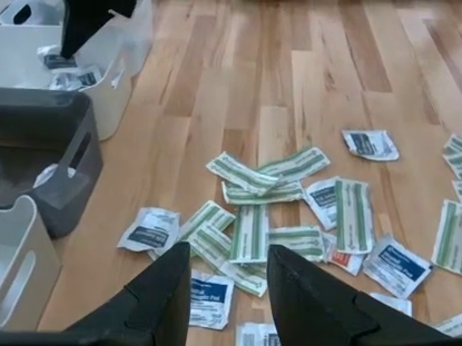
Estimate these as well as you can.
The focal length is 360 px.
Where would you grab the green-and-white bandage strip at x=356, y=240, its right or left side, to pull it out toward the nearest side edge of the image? Right.
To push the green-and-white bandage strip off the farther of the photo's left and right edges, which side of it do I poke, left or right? Right.
